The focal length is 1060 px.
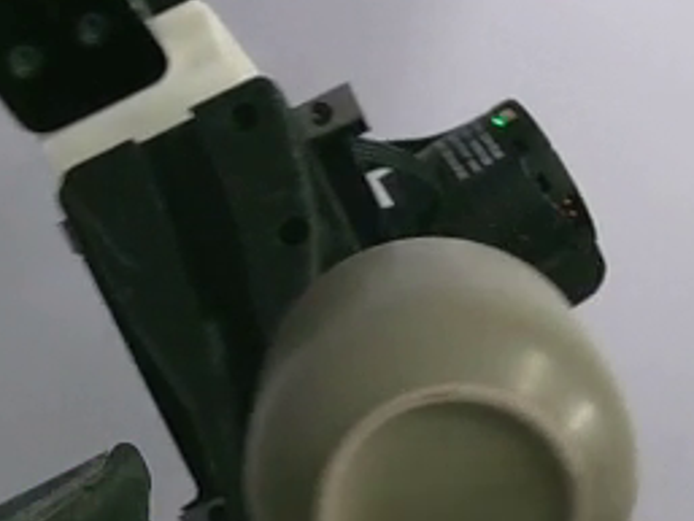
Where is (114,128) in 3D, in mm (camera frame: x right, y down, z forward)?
(-57, -32, 278)

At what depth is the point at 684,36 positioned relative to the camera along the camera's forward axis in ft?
2.522

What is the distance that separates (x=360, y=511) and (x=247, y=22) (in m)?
0.624

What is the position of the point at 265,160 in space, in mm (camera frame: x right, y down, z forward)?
(-17, -22, 245)

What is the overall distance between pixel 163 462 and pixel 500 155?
537 mm

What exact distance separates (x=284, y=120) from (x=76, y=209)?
0.169 ft

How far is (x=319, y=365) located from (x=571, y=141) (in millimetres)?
654

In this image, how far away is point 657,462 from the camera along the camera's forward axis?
0.849 metres

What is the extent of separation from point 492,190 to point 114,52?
12.0 cm

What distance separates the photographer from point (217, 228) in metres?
0.246

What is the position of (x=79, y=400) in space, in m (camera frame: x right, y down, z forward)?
(-0.190, 0.103, 0.786)

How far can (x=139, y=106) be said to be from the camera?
0.909 feet

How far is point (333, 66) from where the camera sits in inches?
29.64

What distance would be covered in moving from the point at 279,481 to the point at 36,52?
5.91 inches

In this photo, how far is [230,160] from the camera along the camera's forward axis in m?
0.246

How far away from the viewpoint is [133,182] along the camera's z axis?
9.85 inches

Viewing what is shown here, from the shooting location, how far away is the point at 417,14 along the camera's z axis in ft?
2.456

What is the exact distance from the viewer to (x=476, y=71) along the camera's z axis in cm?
76.1
